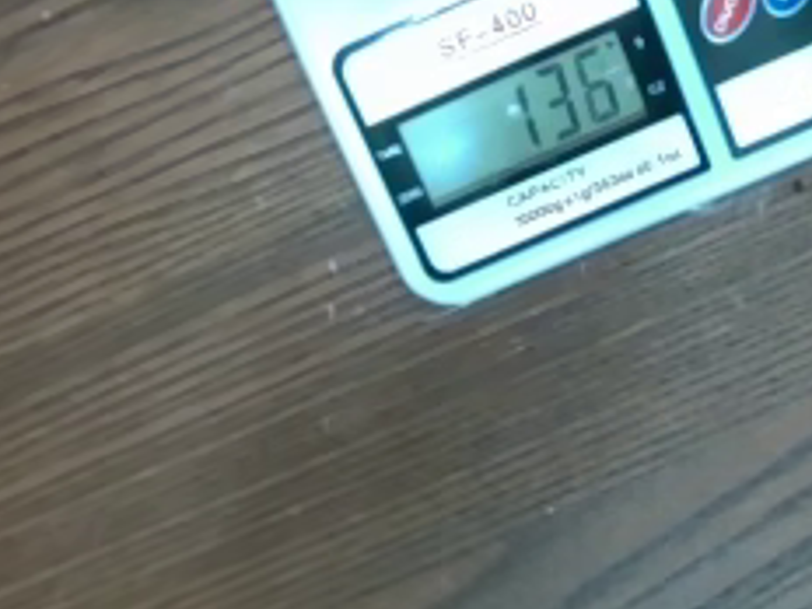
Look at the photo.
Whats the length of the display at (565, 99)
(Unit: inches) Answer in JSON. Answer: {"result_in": 2.1}
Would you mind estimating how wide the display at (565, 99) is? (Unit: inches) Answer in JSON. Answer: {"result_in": 0.8}
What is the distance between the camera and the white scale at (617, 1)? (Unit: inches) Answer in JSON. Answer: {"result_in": 9.7}
